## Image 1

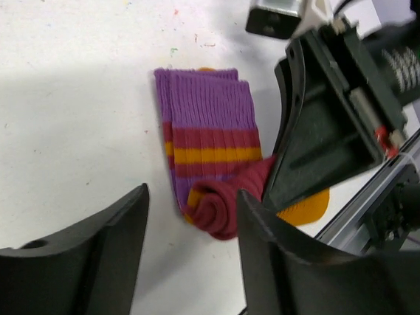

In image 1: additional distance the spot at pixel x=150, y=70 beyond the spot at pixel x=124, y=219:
11.9 cm
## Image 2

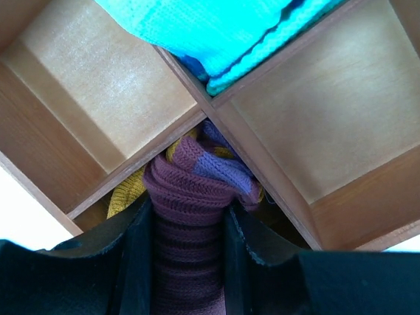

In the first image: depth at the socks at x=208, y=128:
21.7 cm
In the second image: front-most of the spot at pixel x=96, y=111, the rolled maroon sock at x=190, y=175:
The rolled maroon sock at x=190, y=175
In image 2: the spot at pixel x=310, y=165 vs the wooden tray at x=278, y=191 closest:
The wooden tray at x=278, y=191
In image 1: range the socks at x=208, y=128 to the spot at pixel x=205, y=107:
1.8 cm
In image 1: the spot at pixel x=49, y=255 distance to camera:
5.9 cm
